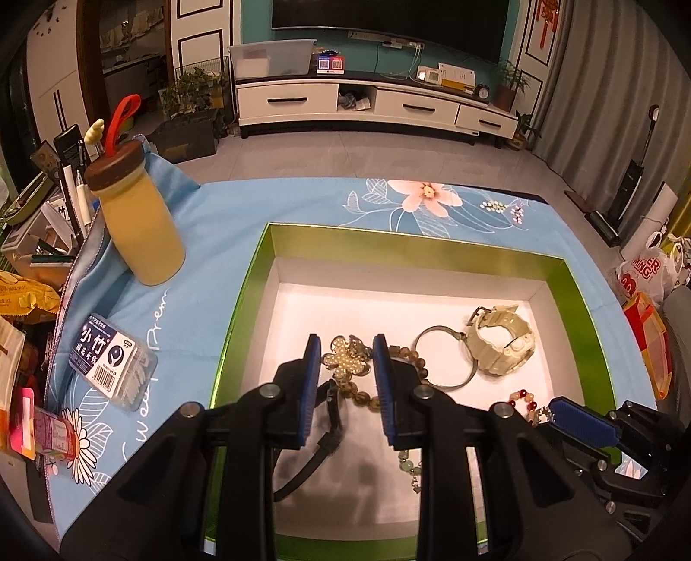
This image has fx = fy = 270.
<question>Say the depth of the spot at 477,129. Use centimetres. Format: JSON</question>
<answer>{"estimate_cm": 159.0}</answer>
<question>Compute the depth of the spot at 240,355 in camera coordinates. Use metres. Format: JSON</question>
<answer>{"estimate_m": 0.144}</answer>
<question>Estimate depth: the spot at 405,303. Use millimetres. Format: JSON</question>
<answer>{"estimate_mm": 236}</answer>
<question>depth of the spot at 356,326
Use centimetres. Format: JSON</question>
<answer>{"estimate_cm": 21.8}</answer>
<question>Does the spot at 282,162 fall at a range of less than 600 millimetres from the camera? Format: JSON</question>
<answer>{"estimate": false}</answer>
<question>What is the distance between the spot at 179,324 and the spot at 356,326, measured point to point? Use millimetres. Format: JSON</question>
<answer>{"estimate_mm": 161}</answer>
